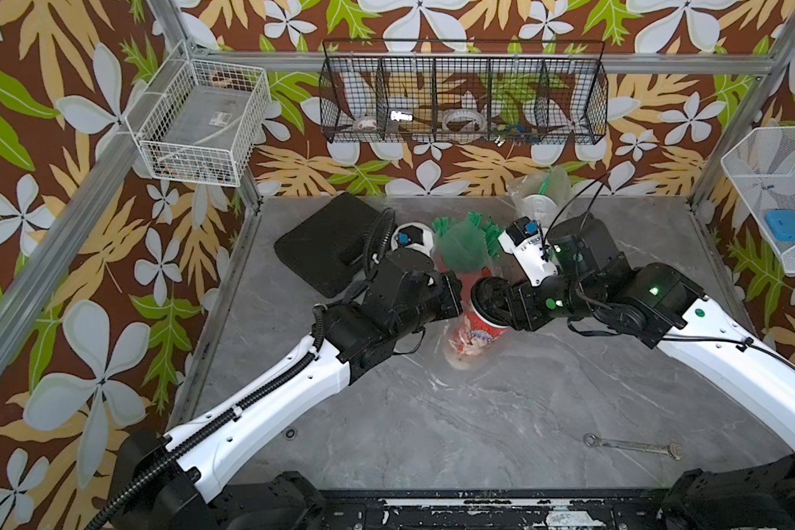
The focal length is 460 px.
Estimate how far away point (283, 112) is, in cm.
106.5
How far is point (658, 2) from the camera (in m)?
0.870
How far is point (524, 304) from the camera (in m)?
0.614
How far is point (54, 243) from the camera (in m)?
0.608
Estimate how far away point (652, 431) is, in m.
0.863
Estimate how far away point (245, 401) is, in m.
0.459
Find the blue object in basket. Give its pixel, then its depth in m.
(792, 226), 0.820 m
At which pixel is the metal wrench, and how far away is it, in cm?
(590, 439), 84.9 cm
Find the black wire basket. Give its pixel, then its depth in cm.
(527, 90), 98.3 cm
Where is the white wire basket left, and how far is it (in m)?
(198, 119), 0.868 m
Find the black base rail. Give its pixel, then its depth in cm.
(363, 522), 75.9 cm
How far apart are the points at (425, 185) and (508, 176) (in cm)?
22.4
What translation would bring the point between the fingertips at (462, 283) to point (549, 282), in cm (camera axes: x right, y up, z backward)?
11.3, 1.3, 15.6
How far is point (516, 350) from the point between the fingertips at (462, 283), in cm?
26.9
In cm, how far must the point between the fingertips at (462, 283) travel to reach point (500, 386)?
27.0
